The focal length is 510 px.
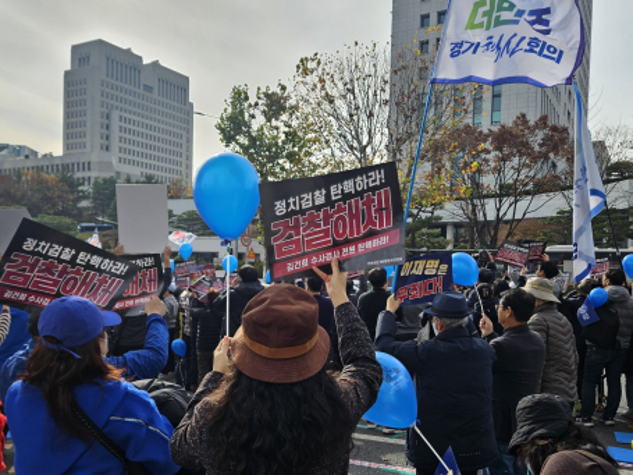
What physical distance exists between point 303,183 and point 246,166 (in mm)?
515

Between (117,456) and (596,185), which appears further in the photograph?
(596,185)

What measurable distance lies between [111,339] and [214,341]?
5.38 ft

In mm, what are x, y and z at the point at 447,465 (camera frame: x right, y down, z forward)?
(562, 983, 2144)

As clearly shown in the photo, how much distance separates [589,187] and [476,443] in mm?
4644

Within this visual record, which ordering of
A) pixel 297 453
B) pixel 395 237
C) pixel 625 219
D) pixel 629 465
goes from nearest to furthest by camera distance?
pixel 297 453 → pixel 395 237 → pixel 629 465 → pixel 625 219

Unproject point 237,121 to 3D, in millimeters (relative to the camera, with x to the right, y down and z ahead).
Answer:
(-4029, -5796, 26253)

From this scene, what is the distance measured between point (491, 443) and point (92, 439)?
246cm

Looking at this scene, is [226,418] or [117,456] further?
[117,456]

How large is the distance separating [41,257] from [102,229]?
5609 cm

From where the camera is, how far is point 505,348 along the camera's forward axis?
382 cm

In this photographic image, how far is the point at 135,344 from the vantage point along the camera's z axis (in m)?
5.95

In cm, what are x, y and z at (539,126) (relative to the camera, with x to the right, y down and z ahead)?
(1099, -545, 2594)

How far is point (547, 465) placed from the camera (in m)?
1.83

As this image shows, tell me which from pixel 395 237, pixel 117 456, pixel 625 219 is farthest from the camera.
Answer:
pixel 625 219

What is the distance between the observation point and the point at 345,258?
3223 mm

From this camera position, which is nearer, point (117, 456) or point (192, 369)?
point (117, 456)

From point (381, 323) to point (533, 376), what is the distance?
1.31 meters

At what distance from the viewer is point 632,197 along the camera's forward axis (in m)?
31.4

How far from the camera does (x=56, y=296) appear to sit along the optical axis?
378cm

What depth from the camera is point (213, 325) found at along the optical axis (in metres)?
7.31

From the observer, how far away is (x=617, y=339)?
6774 mm

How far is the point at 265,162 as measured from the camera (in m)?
24.8
